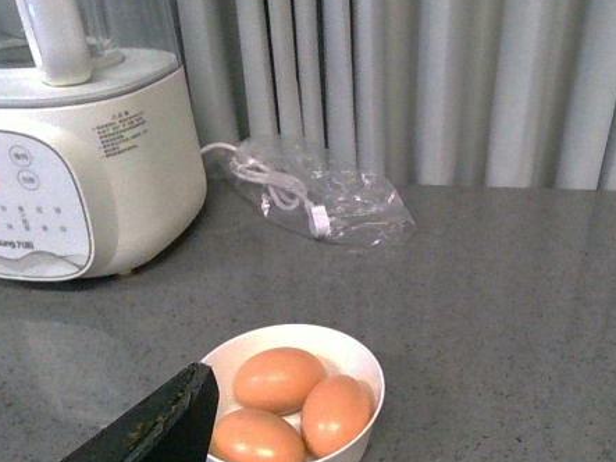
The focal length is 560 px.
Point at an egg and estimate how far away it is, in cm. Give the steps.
Pixel: (276, 381)
Edges: (239, 371), (314, 386)
Size in the image = sqrt((314 - 239)^2 + (386 - 371)^2) = 76 px
Actual size: about 4.9 cm
Distance = focal length * actual size / size in the image = 560 * 4.9 / 76 = 36.1 cm
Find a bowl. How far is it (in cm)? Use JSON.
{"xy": [344, 354], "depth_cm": 36.6}
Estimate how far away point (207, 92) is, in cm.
65.5
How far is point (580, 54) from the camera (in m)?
0.645
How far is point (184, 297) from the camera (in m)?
0.487
